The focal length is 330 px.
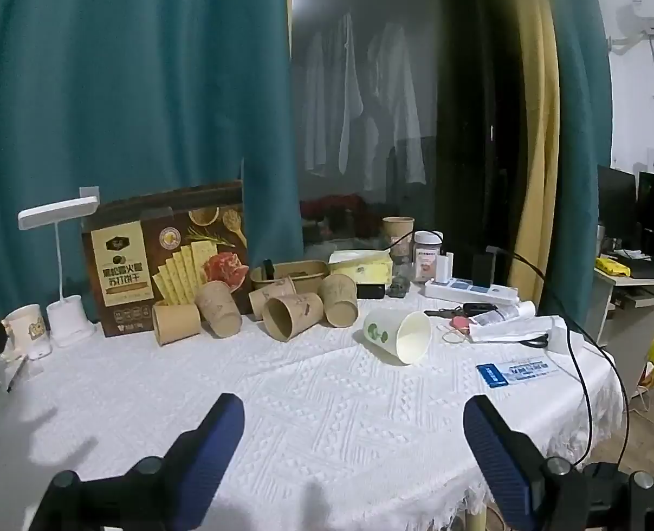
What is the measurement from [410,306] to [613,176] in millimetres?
1287

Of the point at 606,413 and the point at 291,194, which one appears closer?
the point at 606,413

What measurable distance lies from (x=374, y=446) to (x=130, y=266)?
52.8 centimetres

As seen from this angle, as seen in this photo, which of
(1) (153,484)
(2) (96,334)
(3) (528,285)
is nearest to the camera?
(1) (153,484)

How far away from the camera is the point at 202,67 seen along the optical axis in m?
0.609

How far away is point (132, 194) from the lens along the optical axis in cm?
62.6

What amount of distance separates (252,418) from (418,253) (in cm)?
52.1

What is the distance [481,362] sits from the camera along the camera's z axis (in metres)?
0.420

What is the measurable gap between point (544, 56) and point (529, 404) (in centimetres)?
103.4

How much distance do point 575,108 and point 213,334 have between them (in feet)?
3.881

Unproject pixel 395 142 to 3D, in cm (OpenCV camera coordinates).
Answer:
(29.2, -55.5, 139.2)

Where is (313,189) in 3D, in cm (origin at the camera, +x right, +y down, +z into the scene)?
(-4.8, -27.2, 116.7)

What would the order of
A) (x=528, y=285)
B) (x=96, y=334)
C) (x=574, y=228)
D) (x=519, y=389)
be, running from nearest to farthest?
(x=519, y=389), (x=96, y=334), (x=574, y=228), (x=528, y=285)

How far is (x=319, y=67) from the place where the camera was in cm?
109.1

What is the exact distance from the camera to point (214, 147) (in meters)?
0.676

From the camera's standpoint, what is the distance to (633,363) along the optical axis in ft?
3.107

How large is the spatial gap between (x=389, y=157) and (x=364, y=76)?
1.262 ft

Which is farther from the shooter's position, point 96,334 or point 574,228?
point 574,228

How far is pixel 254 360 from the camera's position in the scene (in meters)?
0.478

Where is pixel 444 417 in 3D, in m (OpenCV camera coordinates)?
(0.129, 0.167, 0.325)

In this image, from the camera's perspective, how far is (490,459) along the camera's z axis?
0.079 m

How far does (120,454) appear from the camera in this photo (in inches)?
10.89

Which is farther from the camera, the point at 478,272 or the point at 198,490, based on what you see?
the point at 478,272
